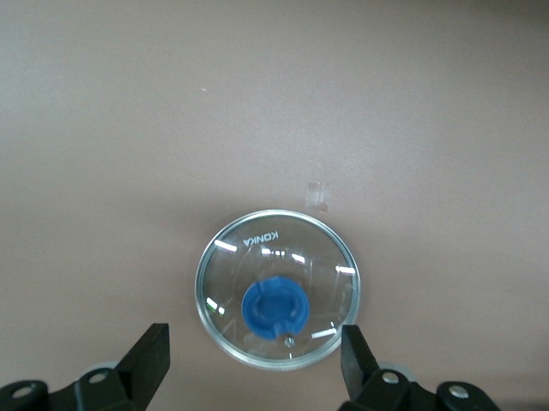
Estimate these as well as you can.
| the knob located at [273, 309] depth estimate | 302 millimeters |
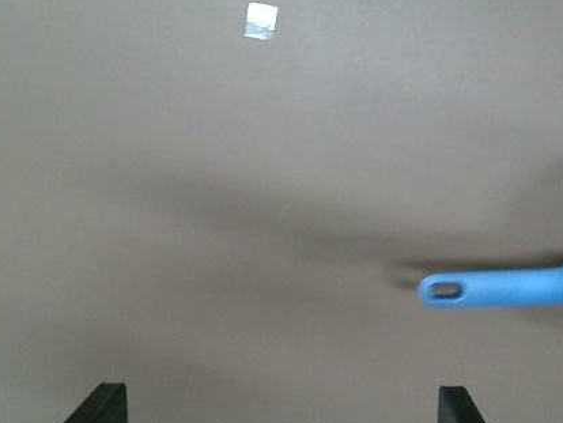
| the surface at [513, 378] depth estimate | 533 millimeters |
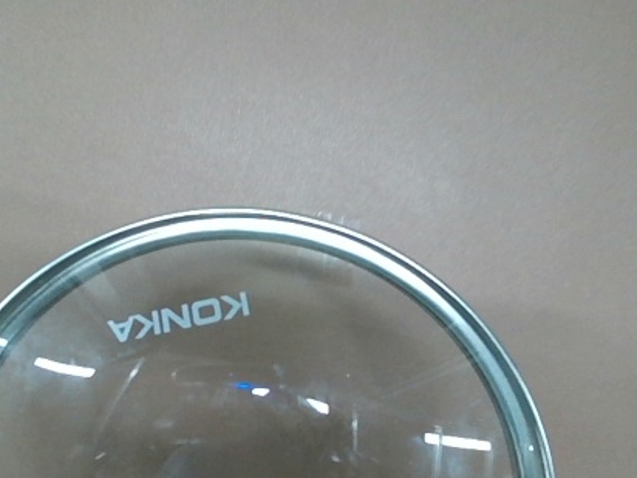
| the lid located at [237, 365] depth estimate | 191 millimeters |
